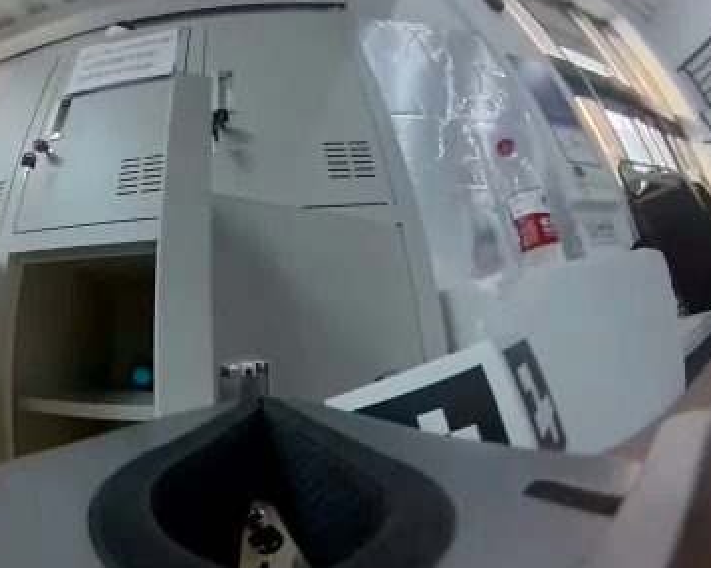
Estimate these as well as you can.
Depth-wise, of the point at (507, 362) and the point at (362, 56), the nearer is the point at (507, 362).
The additional distance from the camera to the point at (360, 78), beyond the point at (302, 499), is 36 centimeters.
From the lens, the point at (201, 98) is about 11 centimeters away.
From the lens, the point at (72, 366) is about 34 centimeters away.
